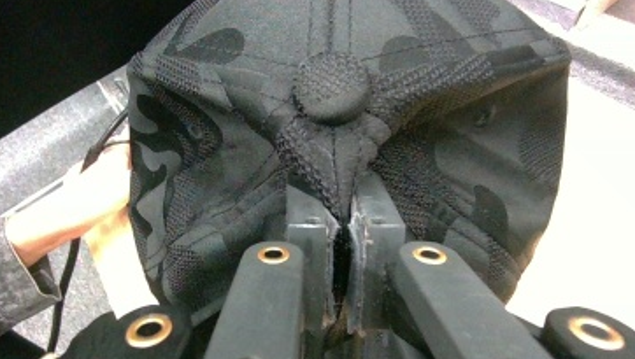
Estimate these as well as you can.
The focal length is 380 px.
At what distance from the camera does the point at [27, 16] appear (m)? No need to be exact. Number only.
1.08
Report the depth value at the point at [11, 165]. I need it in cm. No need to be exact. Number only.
138
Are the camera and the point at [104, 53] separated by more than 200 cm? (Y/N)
N
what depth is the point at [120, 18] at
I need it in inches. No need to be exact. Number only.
51
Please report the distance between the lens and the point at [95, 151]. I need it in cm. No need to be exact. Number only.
40
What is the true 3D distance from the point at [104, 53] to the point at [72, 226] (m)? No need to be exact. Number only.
1.23
